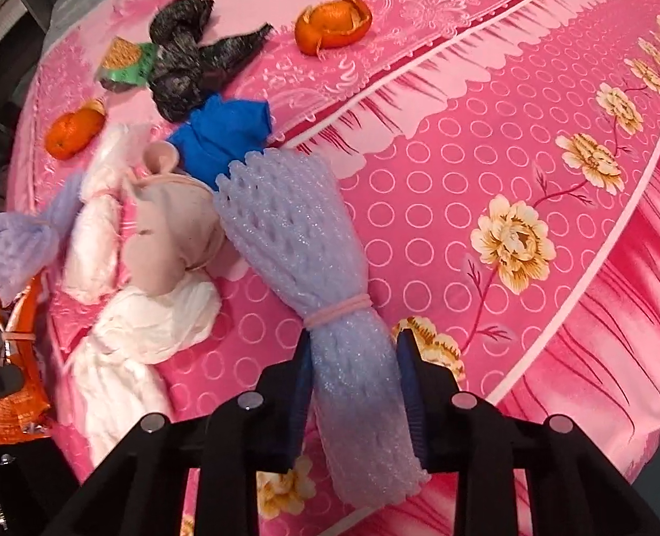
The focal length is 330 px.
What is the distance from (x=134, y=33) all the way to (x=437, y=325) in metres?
0.506

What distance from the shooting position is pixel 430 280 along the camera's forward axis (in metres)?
0.156

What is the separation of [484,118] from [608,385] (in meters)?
0.177

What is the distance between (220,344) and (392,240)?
10.4 cm

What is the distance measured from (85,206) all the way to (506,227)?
10.67 inches

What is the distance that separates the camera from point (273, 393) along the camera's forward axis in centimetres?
8.4

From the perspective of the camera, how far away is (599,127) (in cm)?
15.9

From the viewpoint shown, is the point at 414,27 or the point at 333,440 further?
the point at 414,27

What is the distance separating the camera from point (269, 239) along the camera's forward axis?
119 mm

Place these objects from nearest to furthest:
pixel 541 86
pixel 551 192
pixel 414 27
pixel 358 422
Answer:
pixel 358 422 < pixel 551 192 < pixel 541 86 < pixel 414 27

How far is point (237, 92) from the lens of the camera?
0.221 metres

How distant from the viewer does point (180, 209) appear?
0.465ft

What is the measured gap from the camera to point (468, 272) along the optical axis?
0.153m

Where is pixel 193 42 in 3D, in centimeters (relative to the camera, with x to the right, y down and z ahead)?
(-10.6, -16.4, 18.6)

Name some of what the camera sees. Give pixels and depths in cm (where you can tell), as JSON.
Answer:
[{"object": "green wrapper", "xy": [125, 63], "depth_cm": 23.5}, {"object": "purple foam fruit net", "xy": [301, 250]}]

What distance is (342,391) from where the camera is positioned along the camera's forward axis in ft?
0.325

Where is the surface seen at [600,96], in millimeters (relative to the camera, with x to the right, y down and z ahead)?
(210, -134, 165)

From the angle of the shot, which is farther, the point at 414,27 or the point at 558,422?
the point at 414,27
